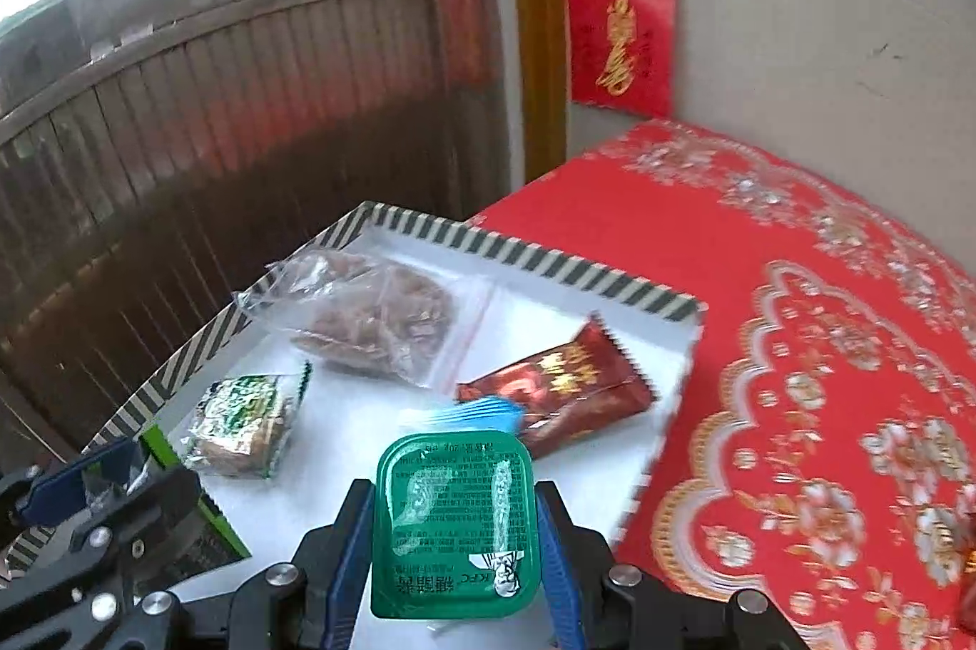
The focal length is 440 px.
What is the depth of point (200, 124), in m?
0.300
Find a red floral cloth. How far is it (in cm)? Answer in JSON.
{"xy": [793, 511], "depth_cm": 15.2}
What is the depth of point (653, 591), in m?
0.070
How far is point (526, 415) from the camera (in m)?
0.177
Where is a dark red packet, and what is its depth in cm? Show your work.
Pixel: (574, 388)
Opposite edges: (534, 355), (578, 437)
Apparent span = √((578 - 534)² + (437 - 355)²) = 93 px
Physical span ≈ 3.9 cm
Distance from the camera = focal length · physical span / apparent span = 440 · 3.9 / 93 = 18.5 cm
